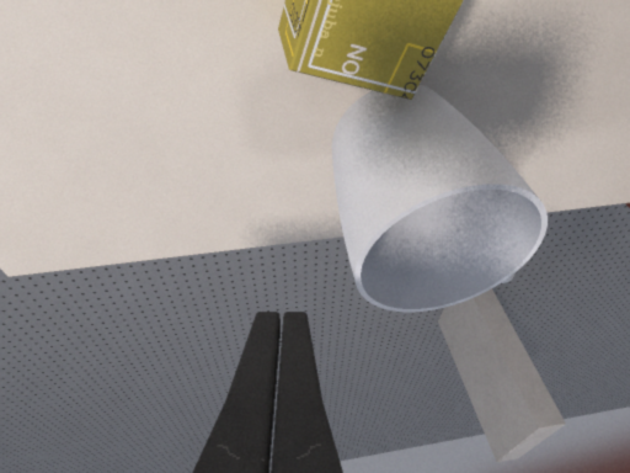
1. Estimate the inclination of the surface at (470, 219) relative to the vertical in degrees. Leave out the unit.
4
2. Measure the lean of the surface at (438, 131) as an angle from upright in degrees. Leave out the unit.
4
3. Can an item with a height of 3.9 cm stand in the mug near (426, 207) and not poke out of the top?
yes
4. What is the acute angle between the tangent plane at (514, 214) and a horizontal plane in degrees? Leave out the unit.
88
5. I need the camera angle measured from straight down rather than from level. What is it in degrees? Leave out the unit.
49
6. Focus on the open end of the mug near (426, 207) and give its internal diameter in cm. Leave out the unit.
6.9
